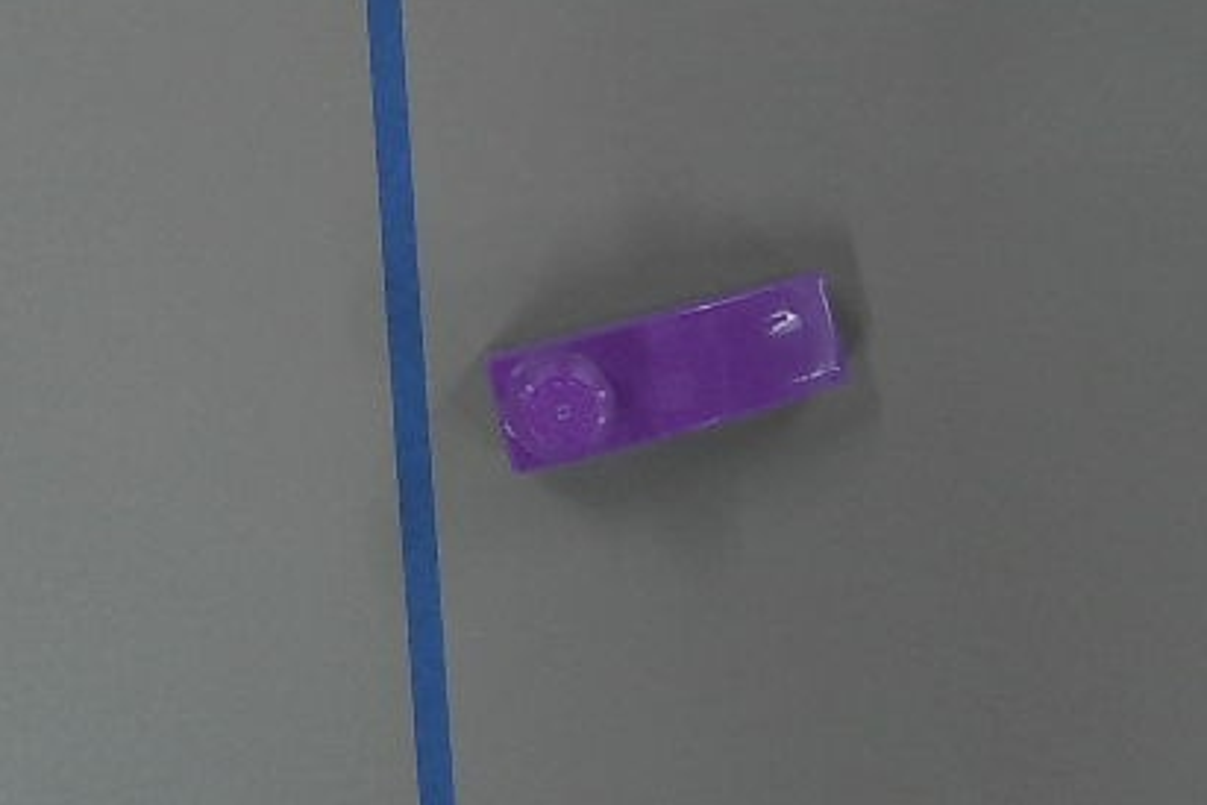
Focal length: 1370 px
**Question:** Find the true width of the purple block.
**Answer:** 0.029 meters

